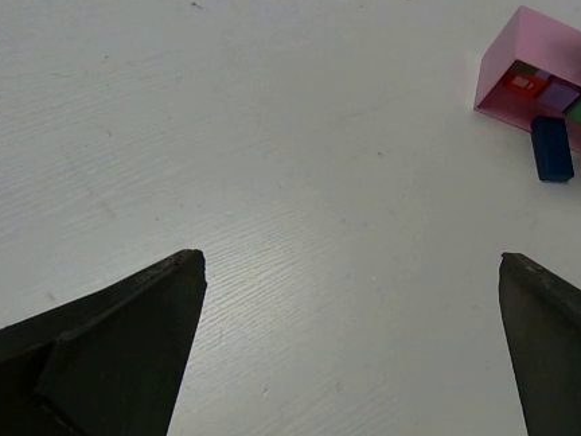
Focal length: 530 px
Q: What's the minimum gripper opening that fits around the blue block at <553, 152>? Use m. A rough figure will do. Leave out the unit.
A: 0.03
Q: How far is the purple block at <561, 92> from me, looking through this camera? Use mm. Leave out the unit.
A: 459
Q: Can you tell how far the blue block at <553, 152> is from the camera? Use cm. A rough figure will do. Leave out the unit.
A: 48
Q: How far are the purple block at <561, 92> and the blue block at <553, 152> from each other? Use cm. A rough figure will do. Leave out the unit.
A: 6
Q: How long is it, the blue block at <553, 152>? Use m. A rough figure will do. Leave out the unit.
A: 0.06
